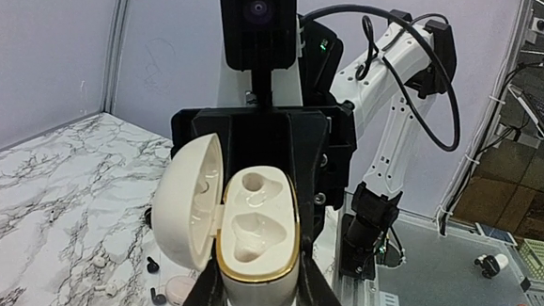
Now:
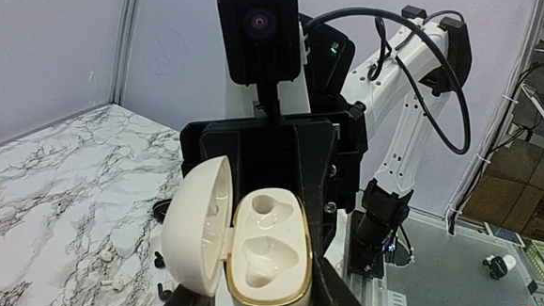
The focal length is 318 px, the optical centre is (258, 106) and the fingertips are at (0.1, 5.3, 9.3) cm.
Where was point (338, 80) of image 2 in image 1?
[327, 77]
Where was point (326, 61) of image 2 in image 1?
[316, 58]
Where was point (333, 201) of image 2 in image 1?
[322, 192]
